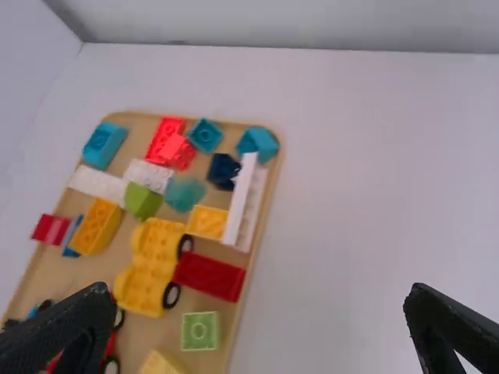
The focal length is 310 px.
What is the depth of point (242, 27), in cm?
41.9
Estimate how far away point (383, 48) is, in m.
0.391
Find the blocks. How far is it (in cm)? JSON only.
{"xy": [209, 276], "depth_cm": 29.2}
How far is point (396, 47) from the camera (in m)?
0.383
